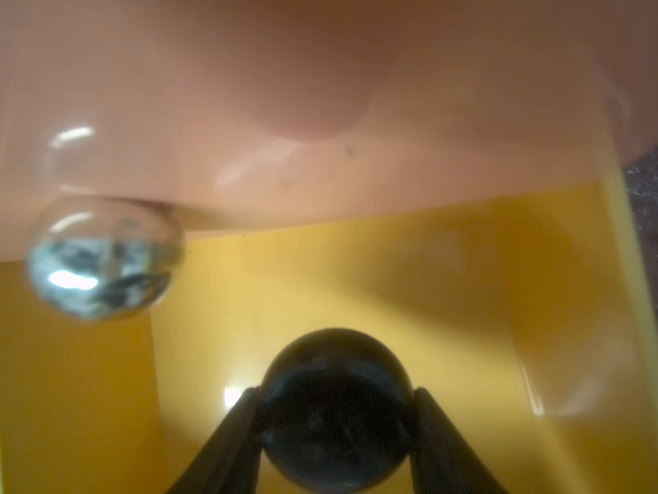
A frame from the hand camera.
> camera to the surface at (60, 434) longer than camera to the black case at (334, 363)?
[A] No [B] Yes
[B] Yes
